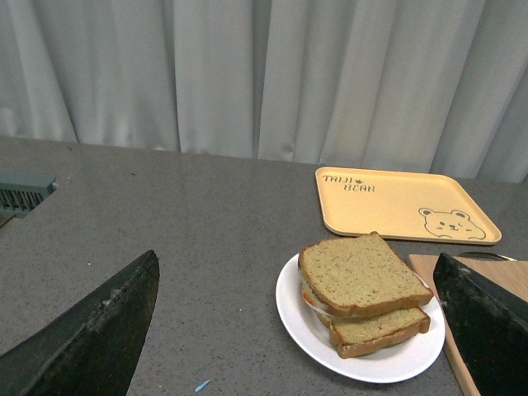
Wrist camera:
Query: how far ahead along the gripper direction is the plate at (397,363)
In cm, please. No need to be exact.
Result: 13 centimetres
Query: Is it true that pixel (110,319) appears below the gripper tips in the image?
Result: yes
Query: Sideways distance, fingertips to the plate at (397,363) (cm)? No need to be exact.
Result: 13 centimetres right
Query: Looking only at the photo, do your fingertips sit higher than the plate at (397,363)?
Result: yes
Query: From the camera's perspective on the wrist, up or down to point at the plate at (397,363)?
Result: down
